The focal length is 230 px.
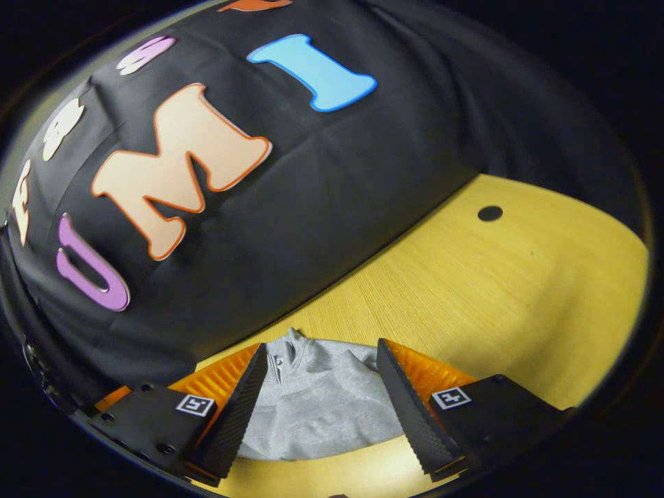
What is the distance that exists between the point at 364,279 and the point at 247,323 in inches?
13.59

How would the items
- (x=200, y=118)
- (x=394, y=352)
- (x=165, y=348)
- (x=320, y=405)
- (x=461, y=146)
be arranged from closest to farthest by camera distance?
1. (x=394, y=352)
2. (x=320, y=405)
3. (x=200, y=118)
4. (x=461, y=146)
5. (x=165, y=348)

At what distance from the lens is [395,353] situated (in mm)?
119

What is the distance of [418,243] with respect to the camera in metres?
0.444

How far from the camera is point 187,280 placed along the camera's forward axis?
467mm

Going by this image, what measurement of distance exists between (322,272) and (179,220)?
1.180 ft

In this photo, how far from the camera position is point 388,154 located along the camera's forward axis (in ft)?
1.402

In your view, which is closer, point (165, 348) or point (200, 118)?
point (200, 118)

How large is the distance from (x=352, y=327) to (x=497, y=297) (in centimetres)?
25.3

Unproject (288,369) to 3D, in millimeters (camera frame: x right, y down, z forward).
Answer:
(-77, 249, 343)

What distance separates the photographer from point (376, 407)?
0.182 m

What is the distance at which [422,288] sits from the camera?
1.141 ft

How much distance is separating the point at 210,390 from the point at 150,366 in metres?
0.814

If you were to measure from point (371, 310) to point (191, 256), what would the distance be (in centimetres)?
42.2

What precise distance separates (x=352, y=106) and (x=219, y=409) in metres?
0.539

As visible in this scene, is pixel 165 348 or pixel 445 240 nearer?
pixel 445 240

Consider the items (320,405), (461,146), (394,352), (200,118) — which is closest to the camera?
(394,352)

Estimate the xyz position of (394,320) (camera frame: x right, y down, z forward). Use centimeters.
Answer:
(10.2, 13.0, 33.2)

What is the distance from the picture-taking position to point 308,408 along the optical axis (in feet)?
0.703

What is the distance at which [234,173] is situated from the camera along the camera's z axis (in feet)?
1.336

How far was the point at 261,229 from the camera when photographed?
0.459 m

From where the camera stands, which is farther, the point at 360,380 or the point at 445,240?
the point at 445,240

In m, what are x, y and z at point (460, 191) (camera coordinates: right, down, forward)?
(0.326, -0.164, 0.475)
